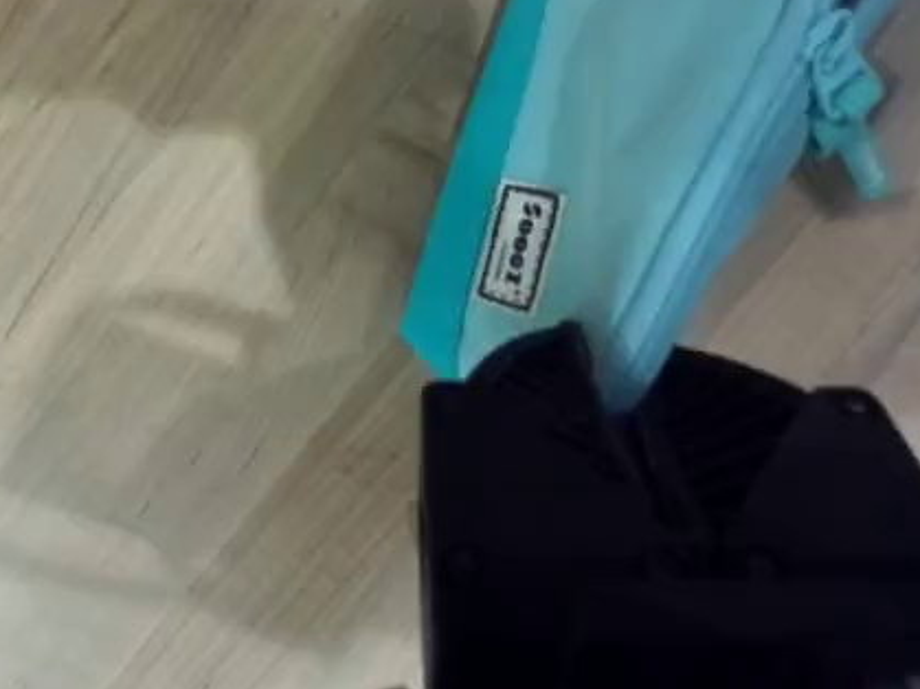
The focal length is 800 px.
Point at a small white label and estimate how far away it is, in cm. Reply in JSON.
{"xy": [528, 209], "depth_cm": 21.2}
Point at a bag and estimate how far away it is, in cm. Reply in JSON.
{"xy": [692, 12], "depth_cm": 17.8}
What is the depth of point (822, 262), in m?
0.284
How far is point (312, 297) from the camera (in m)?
0.247
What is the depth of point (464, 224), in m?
0.228
